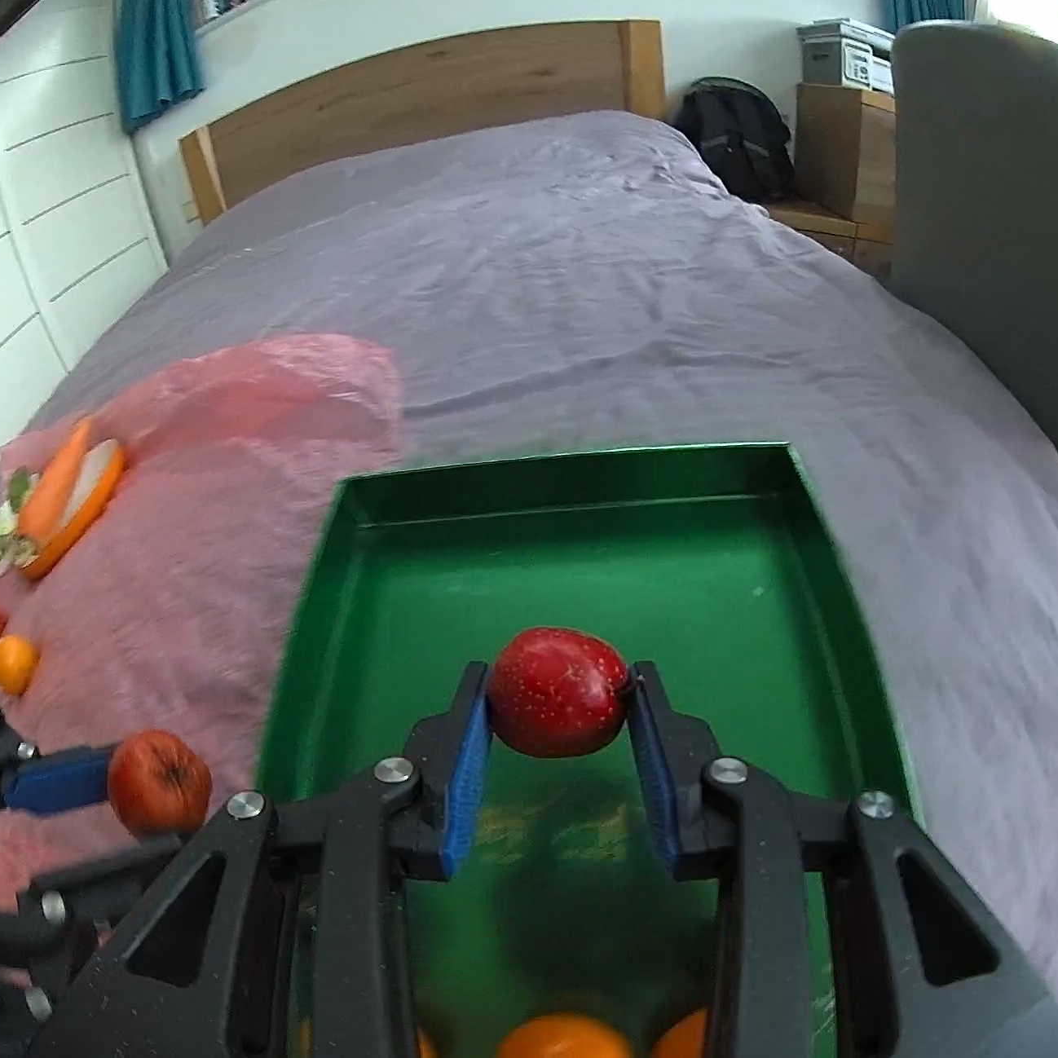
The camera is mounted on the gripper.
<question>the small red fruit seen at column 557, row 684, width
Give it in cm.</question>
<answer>3.1 centimetres</answer>
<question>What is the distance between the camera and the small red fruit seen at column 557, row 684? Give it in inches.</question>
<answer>4.0 inches</answer>
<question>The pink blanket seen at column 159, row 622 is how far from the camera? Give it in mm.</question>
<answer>202 millimetres</answer>
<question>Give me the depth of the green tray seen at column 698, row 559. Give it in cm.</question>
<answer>21.6 centimetres</answer>
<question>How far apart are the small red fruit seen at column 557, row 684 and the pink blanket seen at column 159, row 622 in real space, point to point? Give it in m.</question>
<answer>0.234 metres</answer>
